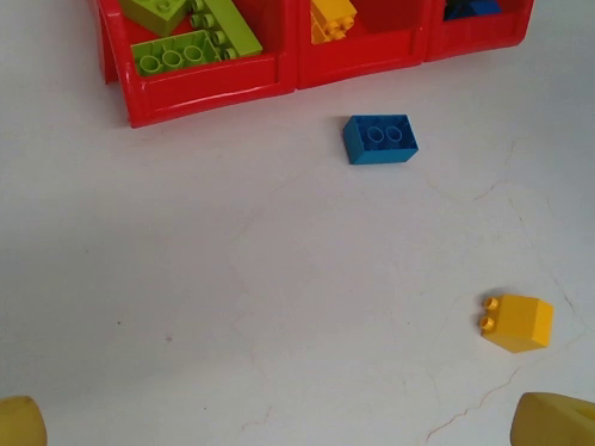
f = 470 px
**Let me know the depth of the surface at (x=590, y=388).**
35.3 cm or so.

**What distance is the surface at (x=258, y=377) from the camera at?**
Around 27.6 cm.

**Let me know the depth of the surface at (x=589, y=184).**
Estimated at 43.8 cm.

